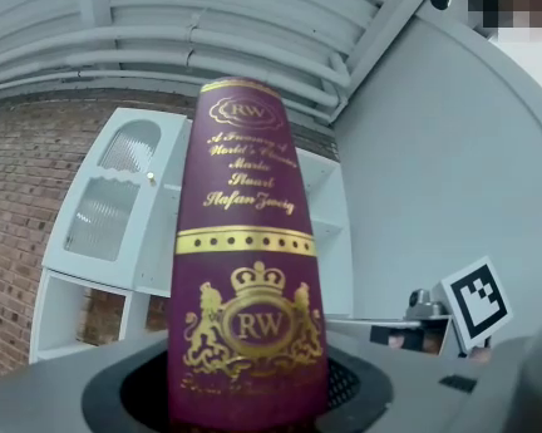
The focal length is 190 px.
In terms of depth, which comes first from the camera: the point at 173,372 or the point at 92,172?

point at 173,372

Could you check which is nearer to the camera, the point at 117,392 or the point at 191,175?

point at 117,392

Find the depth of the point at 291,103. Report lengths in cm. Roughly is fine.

126

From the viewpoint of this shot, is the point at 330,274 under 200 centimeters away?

Yes.

